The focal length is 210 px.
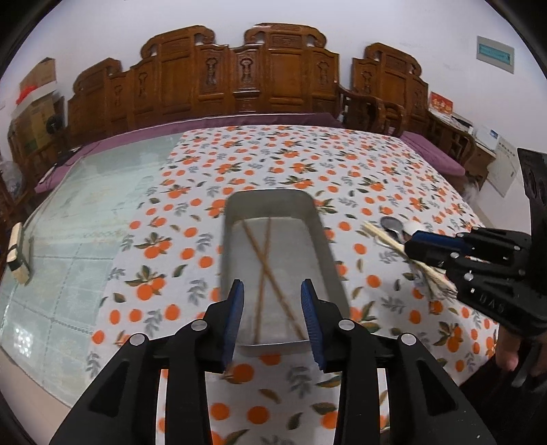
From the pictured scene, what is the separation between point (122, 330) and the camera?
0.628 feet

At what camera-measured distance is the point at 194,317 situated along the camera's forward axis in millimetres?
218

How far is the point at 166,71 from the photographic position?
36.34 inches

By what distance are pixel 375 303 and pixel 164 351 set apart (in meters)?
0.248

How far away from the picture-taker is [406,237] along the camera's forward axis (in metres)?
0.309

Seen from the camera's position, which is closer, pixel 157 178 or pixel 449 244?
pixel 449 244

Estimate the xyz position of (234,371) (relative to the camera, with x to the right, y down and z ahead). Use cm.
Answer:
(-4.0, 14.1, 17.9)

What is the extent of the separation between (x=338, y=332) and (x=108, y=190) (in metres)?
0.568

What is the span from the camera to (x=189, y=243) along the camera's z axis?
0.294 metres

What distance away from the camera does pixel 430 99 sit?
1.078 metres

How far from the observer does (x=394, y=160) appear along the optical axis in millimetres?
536

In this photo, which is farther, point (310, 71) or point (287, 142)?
point (310, 71)

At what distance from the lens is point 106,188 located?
41.0cm

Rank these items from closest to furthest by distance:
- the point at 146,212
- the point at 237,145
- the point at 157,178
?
the point at 146,212 < the point at 157,178 < the point at 237,145

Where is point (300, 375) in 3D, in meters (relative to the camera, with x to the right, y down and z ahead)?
(0.028, 0.146, 0.179)

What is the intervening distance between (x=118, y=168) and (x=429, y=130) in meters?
1.900

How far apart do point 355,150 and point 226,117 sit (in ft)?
2.804
